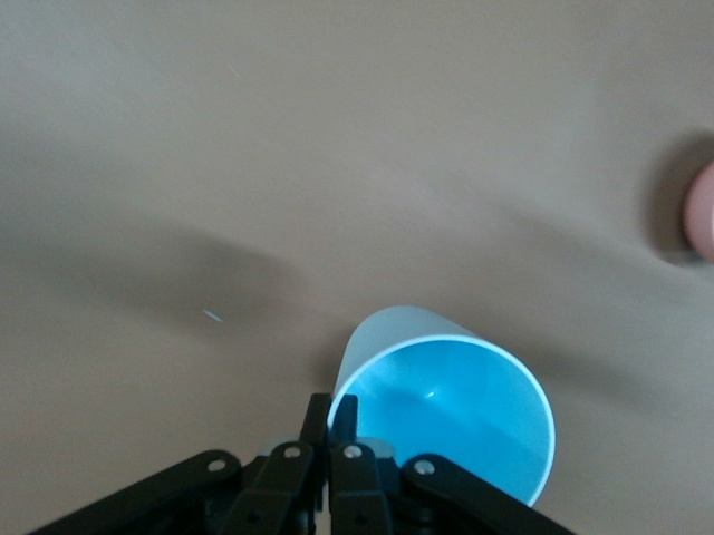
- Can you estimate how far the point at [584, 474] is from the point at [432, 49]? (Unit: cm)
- About 46.1cm.
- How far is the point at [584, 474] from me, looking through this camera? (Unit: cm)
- About 47.0cm.
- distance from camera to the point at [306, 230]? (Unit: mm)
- About 361mm.
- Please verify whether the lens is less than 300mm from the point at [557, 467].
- No.
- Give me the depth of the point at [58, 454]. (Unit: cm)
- About 35.4cm.
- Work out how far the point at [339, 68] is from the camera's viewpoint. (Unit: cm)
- About 34.2cm.
